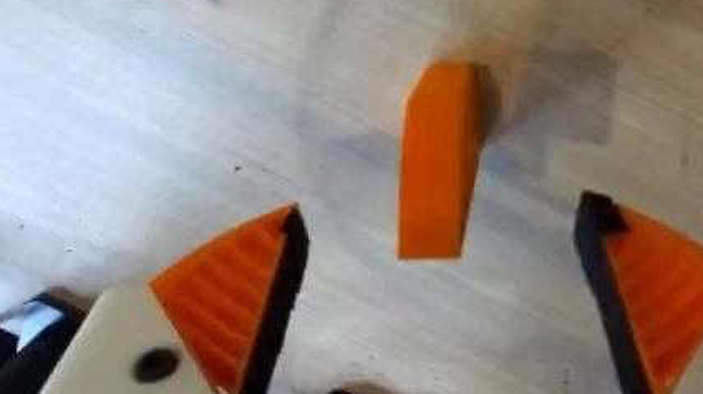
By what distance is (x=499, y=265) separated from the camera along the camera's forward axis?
28.0cm

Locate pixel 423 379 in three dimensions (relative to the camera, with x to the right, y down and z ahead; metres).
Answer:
(0.038, 0.097, 0.317)

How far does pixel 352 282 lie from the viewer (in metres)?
0.303

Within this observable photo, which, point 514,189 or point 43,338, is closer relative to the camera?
point 514,189

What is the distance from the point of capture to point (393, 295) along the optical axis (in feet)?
0.987

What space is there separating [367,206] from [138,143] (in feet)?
0.367

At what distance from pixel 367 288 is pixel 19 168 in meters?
0.182

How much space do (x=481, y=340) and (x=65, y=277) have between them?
22.3 centimetres

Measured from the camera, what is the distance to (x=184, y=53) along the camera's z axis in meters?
0.277

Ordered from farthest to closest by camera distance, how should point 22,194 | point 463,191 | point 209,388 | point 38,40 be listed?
1. point 22,194
2. point 38,40
3. point 463,191
4. point 209,388

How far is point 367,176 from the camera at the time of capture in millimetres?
279

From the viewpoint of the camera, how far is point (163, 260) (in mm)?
326

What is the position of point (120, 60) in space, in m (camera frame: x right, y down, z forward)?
(-0.101, -0.061, 0.286)

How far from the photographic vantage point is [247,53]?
0.270 metres

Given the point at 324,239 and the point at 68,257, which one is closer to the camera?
the point at 324,239

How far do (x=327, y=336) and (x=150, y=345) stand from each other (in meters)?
0.182

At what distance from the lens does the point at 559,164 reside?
255 mm

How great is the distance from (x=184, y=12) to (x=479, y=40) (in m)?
0.125

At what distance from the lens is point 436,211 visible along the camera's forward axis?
0.184 meters

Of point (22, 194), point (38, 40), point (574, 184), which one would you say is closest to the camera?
point (574, 184)

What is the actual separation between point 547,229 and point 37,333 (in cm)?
27.7

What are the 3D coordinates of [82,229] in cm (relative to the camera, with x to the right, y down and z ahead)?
(-13.6, 1.7, 32.9)

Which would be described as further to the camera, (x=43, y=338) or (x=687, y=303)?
(x=43, y=338)
